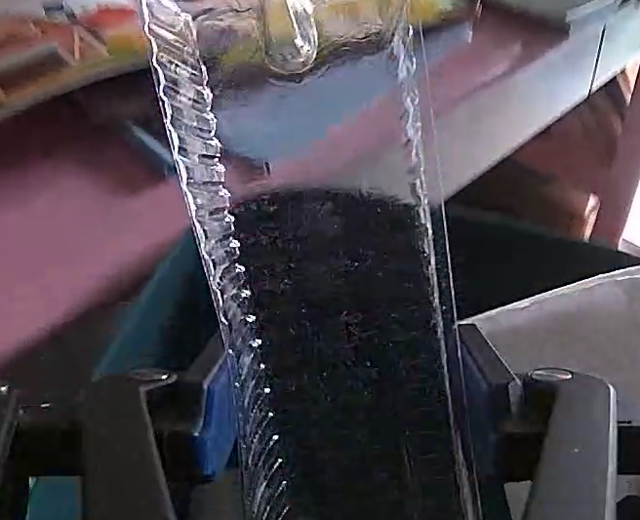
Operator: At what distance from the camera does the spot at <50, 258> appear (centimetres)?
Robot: 26.2cm
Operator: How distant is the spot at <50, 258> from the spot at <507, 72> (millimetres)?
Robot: 302mm
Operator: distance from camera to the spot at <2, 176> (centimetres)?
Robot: 28.9cm
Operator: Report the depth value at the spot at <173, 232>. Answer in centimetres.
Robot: 27.8cm
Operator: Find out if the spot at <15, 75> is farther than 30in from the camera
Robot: No
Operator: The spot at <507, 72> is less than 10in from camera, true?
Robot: No
